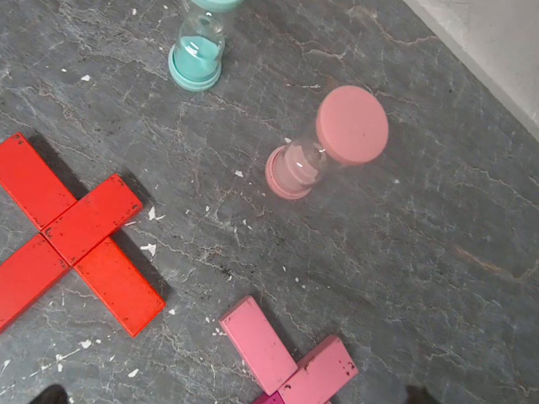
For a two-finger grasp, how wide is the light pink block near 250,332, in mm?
about 28 millimeters
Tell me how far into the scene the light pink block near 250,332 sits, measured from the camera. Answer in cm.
about 24.4 centimeters
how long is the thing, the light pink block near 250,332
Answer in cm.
about 6.1 centimeters
